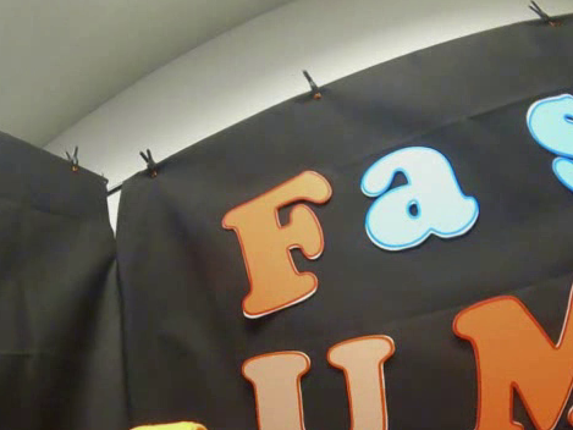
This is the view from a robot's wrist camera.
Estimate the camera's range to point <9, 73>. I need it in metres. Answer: 1.861 m.
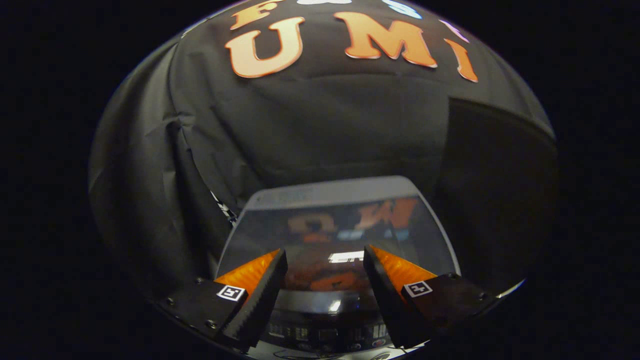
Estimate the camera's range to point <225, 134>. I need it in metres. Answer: 0.596 m.
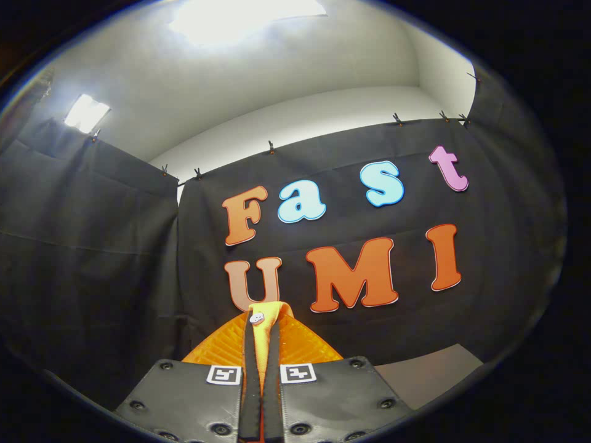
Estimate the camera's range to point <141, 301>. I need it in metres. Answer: 0.694 m.
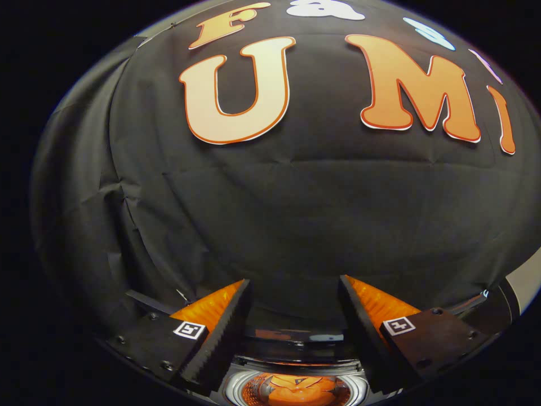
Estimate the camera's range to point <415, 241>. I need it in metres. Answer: 0.377 m.
